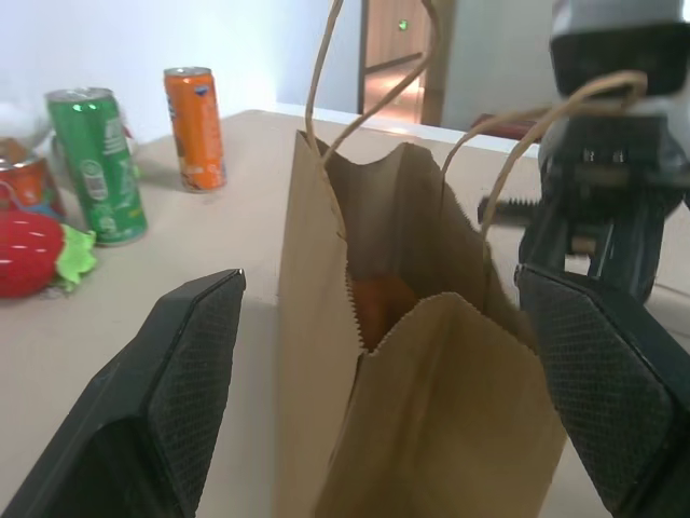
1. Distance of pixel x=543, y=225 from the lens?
18.0 cm.
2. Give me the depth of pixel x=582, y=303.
7.6 cm.
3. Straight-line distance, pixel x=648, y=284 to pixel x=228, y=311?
16.8 cm.
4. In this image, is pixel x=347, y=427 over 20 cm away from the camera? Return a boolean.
False
